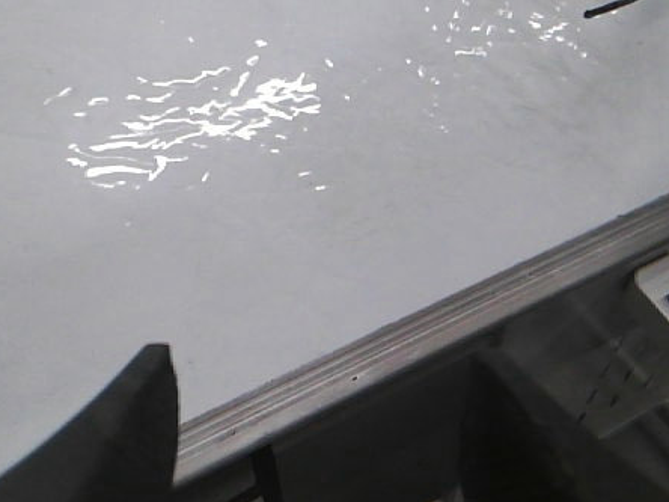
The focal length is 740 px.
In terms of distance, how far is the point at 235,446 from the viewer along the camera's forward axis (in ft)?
0.902

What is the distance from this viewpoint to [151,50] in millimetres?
247

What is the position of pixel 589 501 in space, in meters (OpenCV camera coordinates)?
(0.025, 0.024, 0.077)

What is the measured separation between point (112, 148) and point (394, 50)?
11.1 centimetres

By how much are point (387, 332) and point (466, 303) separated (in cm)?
3.6

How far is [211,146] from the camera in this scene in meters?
0.259

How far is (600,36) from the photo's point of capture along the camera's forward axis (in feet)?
1.023

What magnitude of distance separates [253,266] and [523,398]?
0.183m

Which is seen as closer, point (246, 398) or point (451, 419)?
point (246, 398)

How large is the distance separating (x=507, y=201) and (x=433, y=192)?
3.5 cm

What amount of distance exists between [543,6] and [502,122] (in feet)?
0.165

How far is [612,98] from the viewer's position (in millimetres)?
319

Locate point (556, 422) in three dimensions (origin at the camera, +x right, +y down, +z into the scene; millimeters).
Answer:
(27, 20, 92)

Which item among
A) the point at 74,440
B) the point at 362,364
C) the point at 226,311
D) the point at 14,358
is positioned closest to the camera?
the point at 74,440

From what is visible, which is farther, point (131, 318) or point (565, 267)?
point (565, 267)

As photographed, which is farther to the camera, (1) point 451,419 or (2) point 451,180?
(1) point 451,419

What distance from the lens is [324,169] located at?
276mm

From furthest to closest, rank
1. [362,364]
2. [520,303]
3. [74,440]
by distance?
[520,303] → [362,364] → [74,440]

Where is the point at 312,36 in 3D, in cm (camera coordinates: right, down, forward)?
(-0.8, -7.8, 26.6)

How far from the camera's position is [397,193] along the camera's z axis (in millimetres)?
289

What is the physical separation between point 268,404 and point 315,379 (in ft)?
0.065

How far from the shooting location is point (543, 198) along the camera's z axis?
314 millimetres

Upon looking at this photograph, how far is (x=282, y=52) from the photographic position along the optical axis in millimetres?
263
